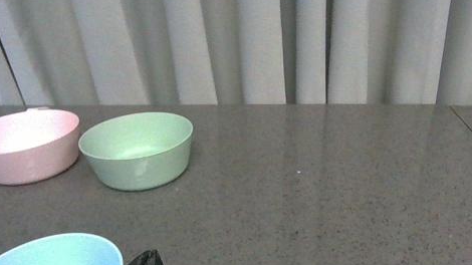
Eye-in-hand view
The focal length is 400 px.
The width across the green bowl at [149, 161] works out to 10.7 cm.
